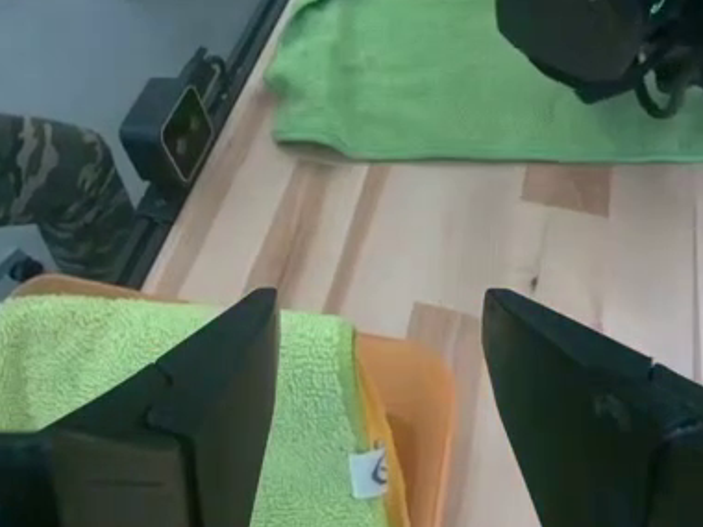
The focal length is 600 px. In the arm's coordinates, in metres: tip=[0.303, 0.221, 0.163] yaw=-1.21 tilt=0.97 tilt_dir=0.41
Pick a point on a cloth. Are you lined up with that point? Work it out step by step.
Cloth: pixel (402, 80)
Where the gripper would land if lowered vertically: (381, 461)
Gap right in the image ≈ 0.027 m
Gap up in the image ≈ 0.244 m
Image right, in the arm's axes = (cos(yaw), sin(yaw)) = (cos(-1.21), sin(-1.21)) = (0.353, -0.936)
Image up, in the arm's axes = (-sin(yaw), cos(yaw)) = (0.936, 0.353)
Move = gap right × image right + gap up × image up = 0.027 × (0.353, -0.936) + 0.244 × (0.936, 0.353) = (0.238, 0.061) m
New position = tip + move = (0.303, 0.221) + (0.238, 0.061) = (0.541, 0.282) m
Length of the move = √(0.238² + 0.061²) = 0.246 m
Lined up (within 0.02 m)? 0.246 ≥ 0.02, so no
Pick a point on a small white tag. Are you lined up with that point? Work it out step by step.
Small white tag: pixel (369, 463)
Where the gripper would land if lowered vertically: (381, 461)
Gap right in the image ≈ -0.005 m
Gap up in the image ≈ -0.001 m
Image right, in the arm's axes = (cos(yaw), sin(yaw)) = (cos(-1.21), sin(-1.21)) = (0.353, -0.936)
Image up, in the arm's axes = (-sin(yaw), cos(yaw)) = (0.936, 0.353)
Move = gap right × image right + gap up × image up = -0.005 × (0.353, -0.936) + (-0.001) × (0.936, 0.353) = (-0.003, 0.004) m
New position = tip + move = (0.303, 0.221) + (-0.003, 0.004) = (0.300, 0.225) m
Length of the move = √((-0.003)² + 0.004²) = 0.005 m
Lined up (within 0.02 m)? 0.005 < 0.02, so yes
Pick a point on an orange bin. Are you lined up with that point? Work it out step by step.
Orange bin: pixel (406, 370)
Where the gripper would land if lowered vertically: (381, 461)
Gap right in the image ≈ 0.011 m
Gap up in the image ≈ 0.033 m
Image right, in the arm's axes = (cos(yaw), sin(yaw)) = (cos(-1.21), sin(-1.21)) = (0.353, -0.936)
Image up, in the arm's axes = (-sin(yaw), cos(yaw)) = (0.936, 0.353)
Move = gap right × image right + gap up × image up = 0.011 × (0.353, -0.936) + 0.033 × (0.936, 0.353) = (0.035, 0.001) m
New position = tip + move = (0.303, 0.221) + (0.035, 0.001) = (0.338, 0.222) m
Length of the move = √(0.035² + 0.001²) = 0.035 m
Lined up (within 0.02 m)? 0.035 ≥ 0.02, so no
